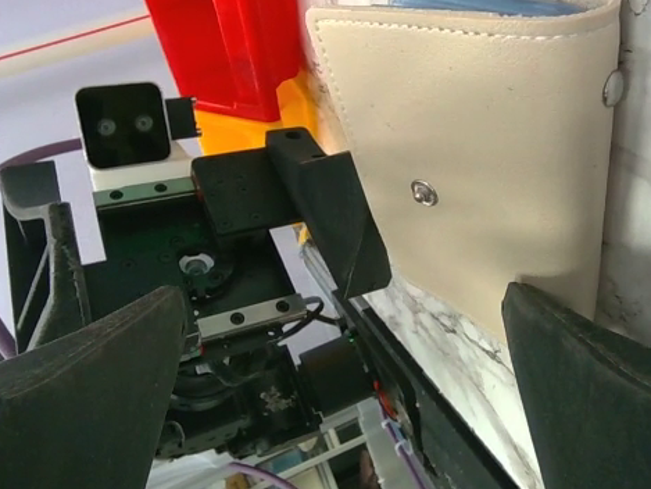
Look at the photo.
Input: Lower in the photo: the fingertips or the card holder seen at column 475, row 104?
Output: the fingertips
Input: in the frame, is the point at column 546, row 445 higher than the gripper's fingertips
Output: no
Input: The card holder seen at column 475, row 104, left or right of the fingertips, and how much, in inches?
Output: 1.2 in right
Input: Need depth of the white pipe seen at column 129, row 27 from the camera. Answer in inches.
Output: roughly 19.0 in
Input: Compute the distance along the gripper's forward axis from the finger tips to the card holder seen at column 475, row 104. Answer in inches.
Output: roughly 0.6 in
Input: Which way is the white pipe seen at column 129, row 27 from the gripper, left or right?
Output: left
